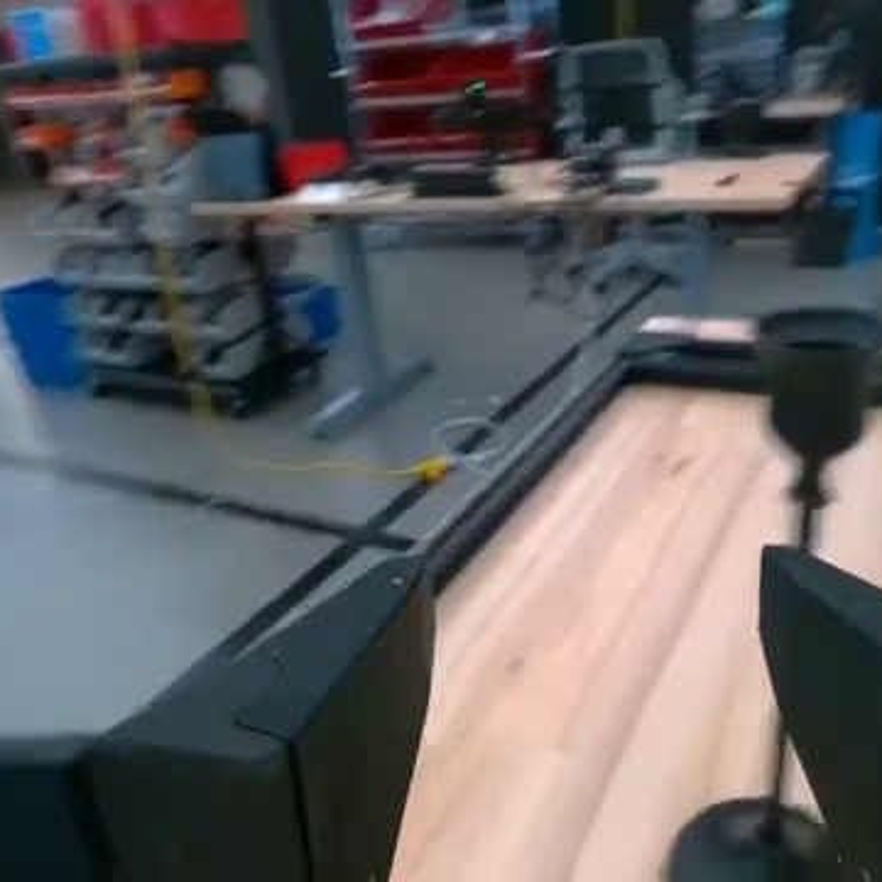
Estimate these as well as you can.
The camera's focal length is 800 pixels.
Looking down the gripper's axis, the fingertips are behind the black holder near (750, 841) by 10.9 centimeters.
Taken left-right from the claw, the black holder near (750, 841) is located 6.4 centimeters right.
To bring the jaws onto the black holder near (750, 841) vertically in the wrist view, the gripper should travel 16.1 centimeters down.
